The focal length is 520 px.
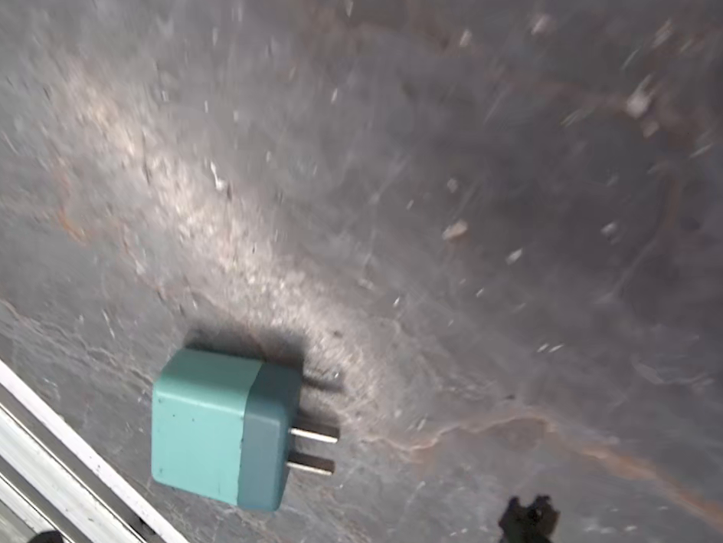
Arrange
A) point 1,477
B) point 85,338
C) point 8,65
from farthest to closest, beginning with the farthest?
point 1,477, point 85,338, point 8,65

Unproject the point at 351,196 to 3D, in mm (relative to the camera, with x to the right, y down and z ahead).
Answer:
(-4, -21, 162)

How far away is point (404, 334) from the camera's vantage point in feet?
0.57

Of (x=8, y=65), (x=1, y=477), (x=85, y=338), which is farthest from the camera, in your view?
(x=1, y=477)

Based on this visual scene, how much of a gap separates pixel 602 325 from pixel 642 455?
4.6cm

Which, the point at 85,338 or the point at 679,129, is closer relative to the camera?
the point at 679,129

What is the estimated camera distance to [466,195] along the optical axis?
0.16 m

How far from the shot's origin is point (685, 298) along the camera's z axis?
169mm

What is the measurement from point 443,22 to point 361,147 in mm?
37

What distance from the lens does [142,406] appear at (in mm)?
186

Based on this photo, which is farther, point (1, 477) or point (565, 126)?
point (1, 477)

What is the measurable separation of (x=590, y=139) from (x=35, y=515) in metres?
0.25

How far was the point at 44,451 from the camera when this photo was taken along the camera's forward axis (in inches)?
7.70

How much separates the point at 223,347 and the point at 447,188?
0.09 m

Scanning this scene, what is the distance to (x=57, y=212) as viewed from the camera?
16.6cm

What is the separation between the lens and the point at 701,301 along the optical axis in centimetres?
16.9

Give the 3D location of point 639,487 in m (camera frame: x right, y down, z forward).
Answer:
(0.091, 0.067, 0.187)

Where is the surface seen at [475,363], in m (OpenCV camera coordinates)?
(0.036, 0.028, 0.176)

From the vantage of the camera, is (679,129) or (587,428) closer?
(679,129)

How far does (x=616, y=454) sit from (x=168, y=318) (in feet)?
0.52

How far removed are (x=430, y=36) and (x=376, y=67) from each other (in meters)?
0.02

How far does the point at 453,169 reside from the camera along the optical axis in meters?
0.16

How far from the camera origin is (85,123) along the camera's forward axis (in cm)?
15.8
